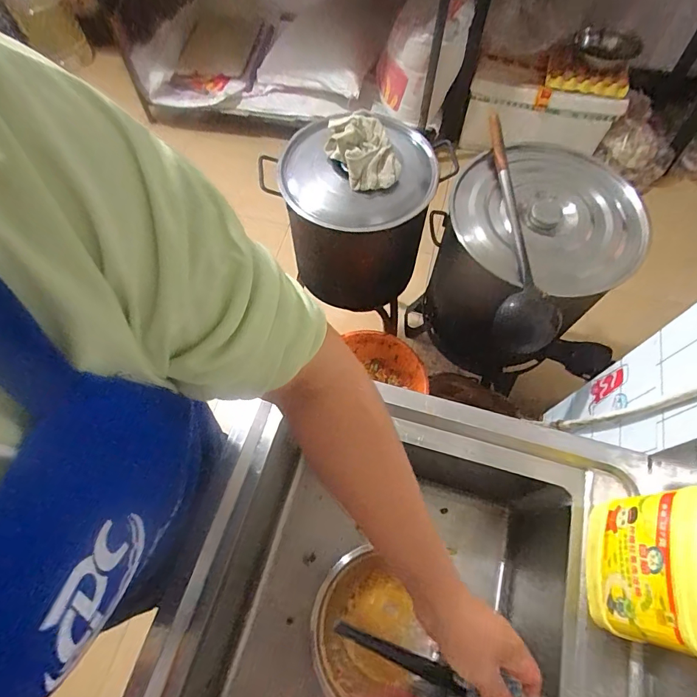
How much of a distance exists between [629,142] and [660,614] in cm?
177.6

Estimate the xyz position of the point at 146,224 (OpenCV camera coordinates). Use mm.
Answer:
(-97, -60, 207)

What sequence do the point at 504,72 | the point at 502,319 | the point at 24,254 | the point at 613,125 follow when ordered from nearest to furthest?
the point at 24,254 < the point at 502,319 < the point at 613,125 < the point at 504,72

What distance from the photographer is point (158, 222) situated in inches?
8.34

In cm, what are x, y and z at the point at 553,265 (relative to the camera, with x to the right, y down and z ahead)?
(41.0, -16.5, 86.7)

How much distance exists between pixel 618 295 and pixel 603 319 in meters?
0.14

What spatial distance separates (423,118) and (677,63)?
0.91 meters

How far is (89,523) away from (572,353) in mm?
1298

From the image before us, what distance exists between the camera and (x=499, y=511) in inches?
29.07

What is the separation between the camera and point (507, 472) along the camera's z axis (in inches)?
23.12

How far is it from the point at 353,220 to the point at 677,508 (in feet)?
2.16

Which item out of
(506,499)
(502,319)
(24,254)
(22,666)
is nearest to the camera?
(24,254)

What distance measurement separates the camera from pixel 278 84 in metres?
1.95

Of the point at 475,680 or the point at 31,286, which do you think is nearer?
the point at 31,286

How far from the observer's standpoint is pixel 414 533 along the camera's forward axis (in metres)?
0.34

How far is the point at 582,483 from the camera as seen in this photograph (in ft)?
1.86

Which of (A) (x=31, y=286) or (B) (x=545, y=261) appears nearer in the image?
(A) (x=31, y=286)

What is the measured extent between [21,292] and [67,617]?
0.19 metres

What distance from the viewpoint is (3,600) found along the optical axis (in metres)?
0.21

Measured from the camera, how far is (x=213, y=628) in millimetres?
667

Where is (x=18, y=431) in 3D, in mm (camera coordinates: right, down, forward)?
(-154, 39, 199)

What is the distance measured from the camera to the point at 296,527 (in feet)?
2.50

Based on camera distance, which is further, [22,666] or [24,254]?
[22,666]
